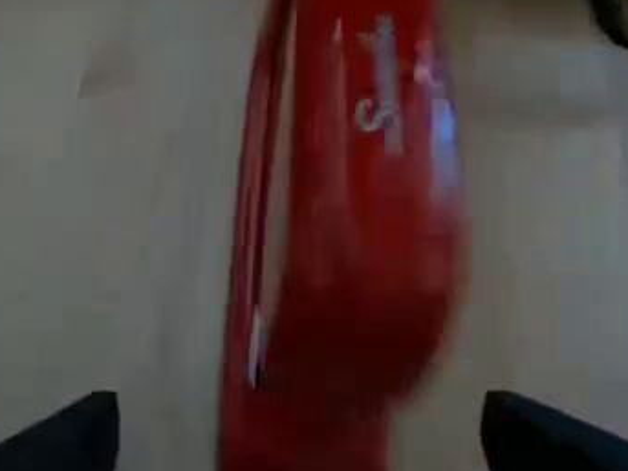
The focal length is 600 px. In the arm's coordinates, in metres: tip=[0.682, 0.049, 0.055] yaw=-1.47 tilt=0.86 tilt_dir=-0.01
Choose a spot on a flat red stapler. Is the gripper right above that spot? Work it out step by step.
Flat red stapler: at (345, 239)
Spot straight below the gripper: (270, 458)
Gap right in the picture ≈ 0.001 m
Gap up in the picture ≈ 0.015 m
Picture right, in the arm's axes = (cos(yaw), sin(yaw)) = (cos(-1.47), sin(-1.47)) = (0.101, -0.995)
Picture up, in the arm's axes = (-sin(yaw), cos(yaw)) = (0.995, 0.101)
Move = gap right × picture right + gap up × picture up = 0.001 × (0.101, -0.995) + 0.015 × (0.995, 0.101) = (0.015, 0.001) m
Target = tip + move = (0.682, 0.049) + (0.015, 0.001) = (0.697, 0.050) m
Length of the move = √(0.015² + 0.001²) = 0.015 m
Lined up (within 0.02 m)? 0.015 < 0.02, so yes
